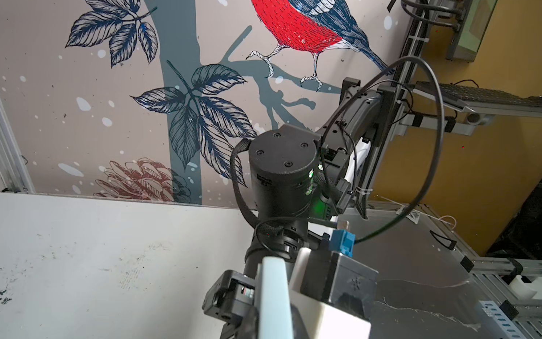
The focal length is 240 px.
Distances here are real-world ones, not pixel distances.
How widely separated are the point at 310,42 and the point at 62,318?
27.78 inches

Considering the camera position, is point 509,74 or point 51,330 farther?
point 509,74

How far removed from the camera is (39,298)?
1.418ft

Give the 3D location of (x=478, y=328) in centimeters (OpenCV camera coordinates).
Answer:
(42.9, 30.9, 50.2)

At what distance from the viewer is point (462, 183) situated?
86.7cm

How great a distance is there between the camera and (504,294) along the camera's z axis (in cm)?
58.7

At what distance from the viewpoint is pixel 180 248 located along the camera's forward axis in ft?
1.872

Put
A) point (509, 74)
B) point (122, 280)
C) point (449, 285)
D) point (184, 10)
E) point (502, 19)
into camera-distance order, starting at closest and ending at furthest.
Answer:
point (122, 280), point (184, 10), point (449, 285), point (502, 19), point (509, 74)

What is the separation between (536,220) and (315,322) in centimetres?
142.3

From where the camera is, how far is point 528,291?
590mm

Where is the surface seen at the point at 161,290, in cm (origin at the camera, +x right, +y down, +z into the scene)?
(-21.6, 22.3, 48.0)

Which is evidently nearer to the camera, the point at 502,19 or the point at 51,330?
the point at 51,330

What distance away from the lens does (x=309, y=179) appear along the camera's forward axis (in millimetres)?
210

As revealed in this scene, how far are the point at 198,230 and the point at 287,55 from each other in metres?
0.463

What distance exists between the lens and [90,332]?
0.399 m

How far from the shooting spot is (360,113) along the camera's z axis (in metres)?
0.378

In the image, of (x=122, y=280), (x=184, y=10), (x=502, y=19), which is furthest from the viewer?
(x=502, y=19)

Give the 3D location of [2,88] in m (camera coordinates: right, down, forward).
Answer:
(-0.645, -0.180, 0.591)

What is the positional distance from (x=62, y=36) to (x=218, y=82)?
345 mm

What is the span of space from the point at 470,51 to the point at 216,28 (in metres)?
0.589

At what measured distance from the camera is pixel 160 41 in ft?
1.830

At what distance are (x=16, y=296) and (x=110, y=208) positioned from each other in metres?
0.253

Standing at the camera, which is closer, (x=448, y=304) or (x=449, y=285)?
(x=448, y=304)
